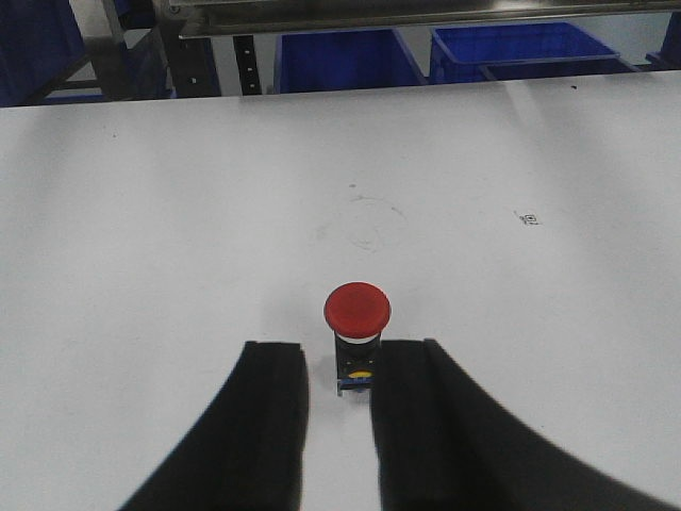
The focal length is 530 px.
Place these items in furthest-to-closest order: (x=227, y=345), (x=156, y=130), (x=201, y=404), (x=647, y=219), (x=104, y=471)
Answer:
(x=156, y=130) → (x=647, y=219) → (x=227, y=345) → (x=201, y=404) → (x=104, y=471)

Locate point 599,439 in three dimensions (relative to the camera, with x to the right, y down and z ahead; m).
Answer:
(0.159, 0.123, 0.324)

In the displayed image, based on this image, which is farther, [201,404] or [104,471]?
[201,404]

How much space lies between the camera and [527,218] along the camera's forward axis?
452 mm

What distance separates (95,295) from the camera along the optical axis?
39.9 cm

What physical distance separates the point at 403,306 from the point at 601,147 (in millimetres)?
285

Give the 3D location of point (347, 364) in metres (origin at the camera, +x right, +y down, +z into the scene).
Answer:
(0.005, 0.077, 0.317)

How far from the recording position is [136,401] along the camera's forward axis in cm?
34.2

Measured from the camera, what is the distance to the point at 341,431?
1.083 feet

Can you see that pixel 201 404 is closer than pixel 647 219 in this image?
Yes

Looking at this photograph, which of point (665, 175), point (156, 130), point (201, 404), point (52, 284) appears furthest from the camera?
point (156, 130)

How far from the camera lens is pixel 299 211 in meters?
0.457

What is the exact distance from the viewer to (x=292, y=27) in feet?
1.851

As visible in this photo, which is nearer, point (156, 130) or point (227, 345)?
point (227, 345)

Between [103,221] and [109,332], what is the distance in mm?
115

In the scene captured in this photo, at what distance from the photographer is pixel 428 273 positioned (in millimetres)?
412

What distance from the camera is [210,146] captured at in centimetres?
52.2

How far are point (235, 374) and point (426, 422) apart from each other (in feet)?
0.116

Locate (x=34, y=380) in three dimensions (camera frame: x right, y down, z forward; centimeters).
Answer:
(-20.2, 9.5, 35.2)

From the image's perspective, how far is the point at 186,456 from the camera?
0.076 meters

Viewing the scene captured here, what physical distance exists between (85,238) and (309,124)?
241mm

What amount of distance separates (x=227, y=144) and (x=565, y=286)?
33.5 cm
